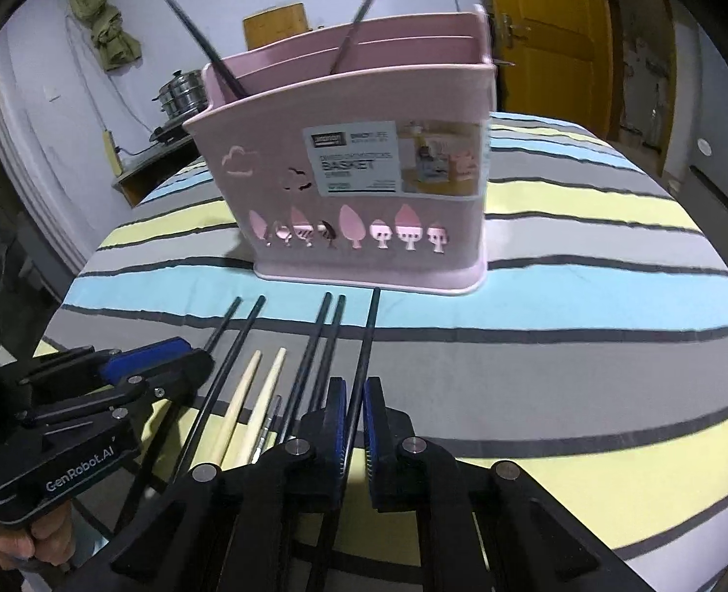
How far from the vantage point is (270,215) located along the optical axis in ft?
0.497

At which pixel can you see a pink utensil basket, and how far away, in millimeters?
(353, 178), 122 millimeters

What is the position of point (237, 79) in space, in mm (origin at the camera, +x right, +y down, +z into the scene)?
(-71, -127, 129)

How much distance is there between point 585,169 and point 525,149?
6.6cm

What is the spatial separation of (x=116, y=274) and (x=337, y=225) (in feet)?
0.888

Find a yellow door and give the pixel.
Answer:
(563, 47)

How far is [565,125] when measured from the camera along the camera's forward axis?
348 millimetres

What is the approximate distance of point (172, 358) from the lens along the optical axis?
0.413 ft

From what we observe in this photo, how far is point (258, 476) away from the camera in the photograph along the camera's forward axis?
0.062 meters

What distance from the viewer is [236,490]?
2.41 inches

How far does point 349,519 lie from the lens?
3.50 inches

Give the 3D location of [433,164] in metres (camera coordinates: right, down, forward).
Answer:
(0.027, -0.051, 0.107)

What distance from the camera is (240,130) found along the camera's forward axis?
0.112 meters

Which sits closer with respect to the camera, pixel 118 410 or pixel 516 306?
pixel 118 410

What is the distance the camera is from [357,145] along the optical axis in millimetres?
108

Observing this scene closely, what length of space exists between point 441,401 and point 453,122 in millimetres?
107

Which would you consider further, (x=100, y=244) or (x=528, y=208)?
(x=100, y=244)

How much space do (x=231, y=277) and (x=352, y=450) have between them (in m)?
0.142

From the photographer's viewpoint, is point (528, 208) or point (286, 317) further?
point (528, 208)
